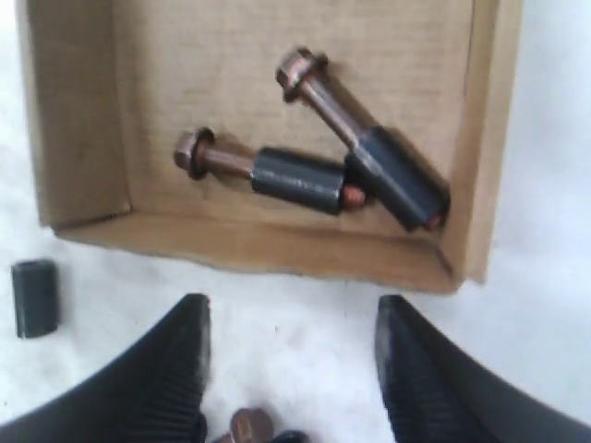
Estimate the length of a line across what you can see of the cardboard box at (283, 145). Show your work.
Real span ≈ 16.1 cm
Opposite edges: (32, 145), (502, 145)
Span in pixels = 502 − 32 = 470 px
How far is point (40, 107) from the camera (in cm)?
16.6
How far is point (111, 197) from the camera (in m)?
0.20
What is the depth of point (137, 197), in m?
0.21
